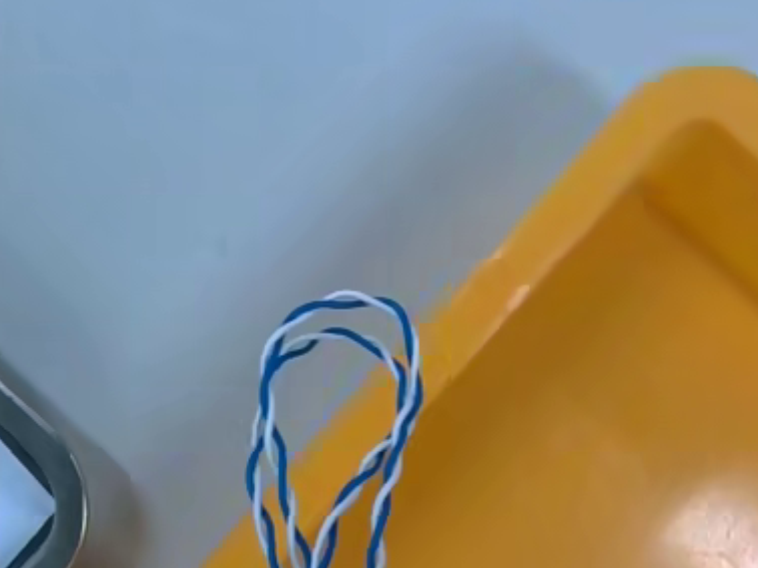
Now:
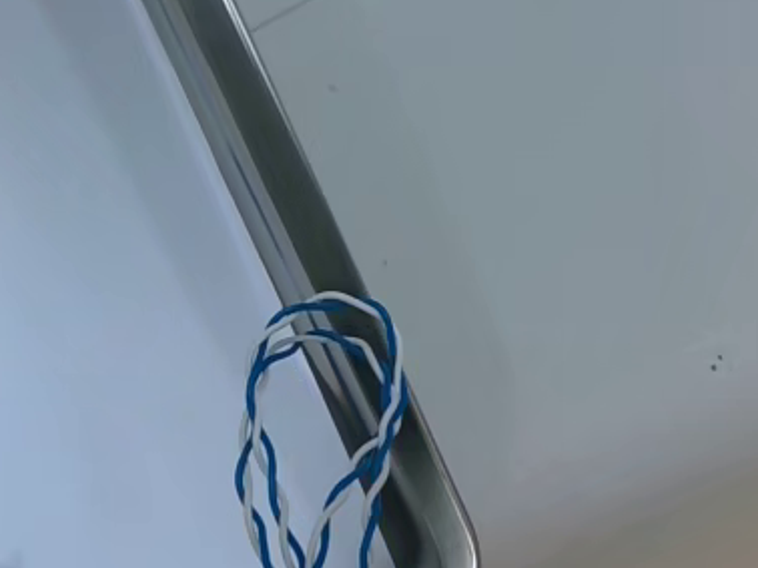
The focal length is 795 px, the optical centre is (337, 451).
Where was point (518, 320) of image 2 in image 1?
[67, 275]
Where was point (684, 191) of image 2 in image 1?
[137, 137]
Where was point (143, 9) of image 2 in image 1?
out of view
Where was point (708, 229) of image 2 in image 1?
[167, 155]
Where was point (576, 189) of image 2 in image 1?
[63, 168]
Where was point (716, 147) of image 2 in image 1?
[143, 98]
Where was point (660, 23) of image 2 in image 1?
[64, 35]
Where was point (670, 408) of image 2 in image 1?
[208, 293]
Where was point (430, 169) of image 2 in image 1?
out of view
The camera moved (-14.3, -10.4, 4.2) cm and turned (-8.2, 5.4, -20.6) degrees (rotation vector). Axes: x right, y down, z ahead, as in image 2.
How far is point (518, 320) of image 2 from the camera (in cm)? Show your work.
Match in image 1: (67, 275)
Lens distortion: small
Corrected for the turn = (67, 275) rotated by (8.2, -5.4, 20.6) degrees = (74, 38)
Disparity in x = 74 − 518 = -444 px
Pixels from centre = 74 − 337 = -263 px
Depth = (focal length × move right − pixels from centre × move ahead) ÷ disparity = (795 × (-14.3) − (-263) × 4.2) ÷ (-444) = (-11368.5 − (-1104.6)) ÷ (-444) = -10263.9 ÷ (-444) = 23.1 cm
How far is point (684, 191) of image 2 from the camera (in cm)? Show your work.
Match in image 1: (137, 137)
Lens distortion: small
Corrected for the turn = (137, 137) rotated by (8.2, -5.4, 20.6) degrees = (197, -82)
Disparity in x = 197 − 684 = -487 px
Pixels from centre = 197 − 337 = -140 px
Depth = (focal length × move right − pixels from centre × move ahead) ÷ disparity = (795 × (-14.3) − (-140) × 4.2) ÷ (-487) = (-11368.5 − (-588)) ÷ (-487) = -10780.5 ÷ (-487) = 22.1 cm
